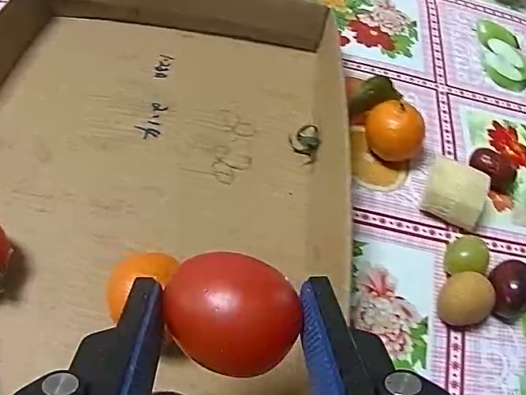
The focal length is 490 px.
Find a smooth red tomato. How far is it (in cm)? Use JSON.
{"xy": [234, 312], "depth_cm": 11.0}
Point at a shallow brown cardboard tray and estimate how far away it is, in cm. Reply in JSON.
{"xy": [96, 175], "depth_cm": 24.0}
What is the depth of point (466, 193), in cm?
22.7
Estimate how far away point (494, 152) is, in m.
0.257
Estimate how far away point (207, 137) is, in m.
0.262
